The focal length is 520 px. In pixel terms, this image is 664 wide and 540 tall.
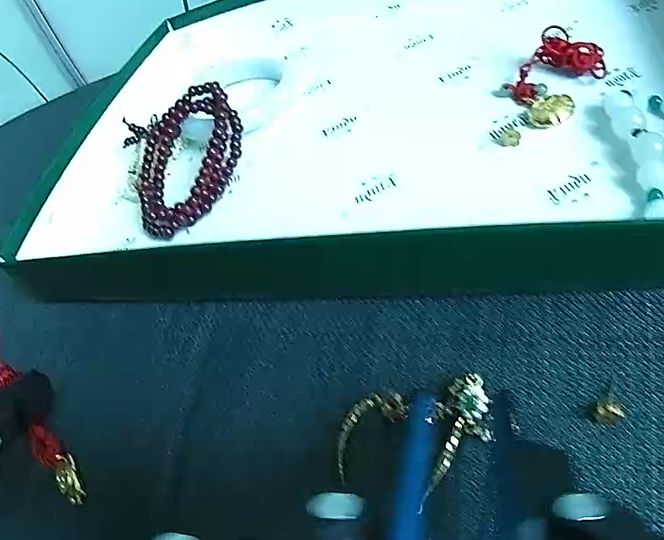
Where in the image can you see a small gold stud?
(606, 411)

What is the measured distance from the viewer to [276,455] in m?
0.152

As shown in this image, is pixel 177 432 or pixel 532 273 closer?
pixel 532 273

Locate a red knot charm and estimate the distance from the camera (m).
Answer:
(567, 58), 0.195 m

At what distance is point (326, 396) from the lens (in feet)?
0.517

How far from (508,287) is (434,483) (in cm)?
6.2

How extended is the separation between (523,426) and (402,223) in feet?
0.280

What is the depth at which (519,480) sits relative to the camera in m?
0.081

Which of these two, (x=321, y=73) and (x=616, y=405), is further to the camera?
(x=321, y=73)

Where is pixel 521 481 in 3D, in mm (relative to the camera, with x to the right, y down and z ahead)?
(32, 37, 81)

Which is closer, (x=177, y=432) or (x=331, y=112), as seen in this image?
(x=177, y=432)

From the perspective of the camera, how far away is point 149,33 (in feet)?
1.351

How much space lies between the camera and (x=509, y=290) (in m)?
0.151

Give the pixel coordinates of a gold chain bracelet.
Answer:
(359, 408)

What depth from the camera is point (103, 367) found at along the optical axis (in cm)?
20.2

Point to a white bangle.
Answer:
[258, 88]

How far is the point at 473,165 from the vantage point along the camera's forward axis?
190mm

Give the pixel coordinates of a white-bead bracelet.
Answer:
(647, 147)

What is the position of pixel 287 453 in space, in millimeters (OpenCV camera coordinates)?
(-15, 55, 151)

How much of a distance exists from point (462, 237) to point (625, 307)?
0.056m

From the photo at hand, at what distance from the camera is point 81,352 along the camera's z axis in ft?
0.698

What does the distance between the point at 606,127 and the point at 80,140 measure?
27.1 cm
